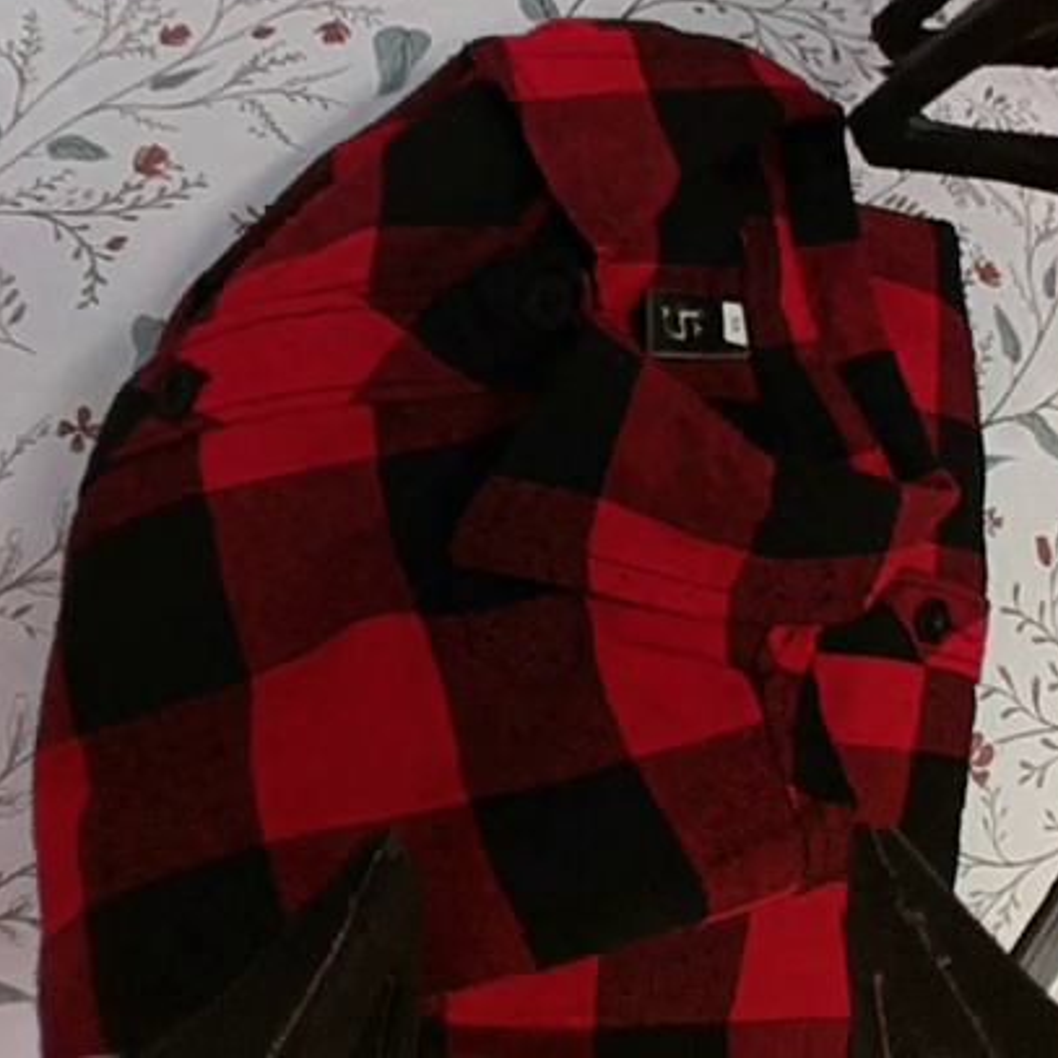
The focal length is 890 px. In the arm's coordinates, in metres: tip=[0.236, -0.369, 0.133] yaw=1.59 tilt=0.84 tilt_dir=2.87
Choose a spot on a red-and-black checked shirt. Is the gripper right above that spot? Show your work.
Red-and-black checked shirt: at (526, 591)
Where the gripper would land: (530, 821)
Offset right in the image ≈ 0.002 m
Offset up in the image ≈ 0.045 m
Image right, in the arm's axes = (cos(yaw), sin(yaw)) = (cos(1.59), sin(1.59)) = (-0.019, 1.000)
Image up, in the arm's axes = (-sin(yaw), cos(yaw)) = (-1.000, -0.019)
Move = offset right × image right + offset up × image up = 0.002 × (-0.019, 1.000) + 0.045 × (-1.000, -0.019) = (-0.045, 0.001) m
New position = tip + move = (0.236, -0.369) + (-0.045, 0.001) = (0.191, -0.368) m
Length of the move = √((-0.045)² + 0.001²) = 0.045 m
Lined up (within 0.02 m)? 0.045 ≥ 0.02, so no
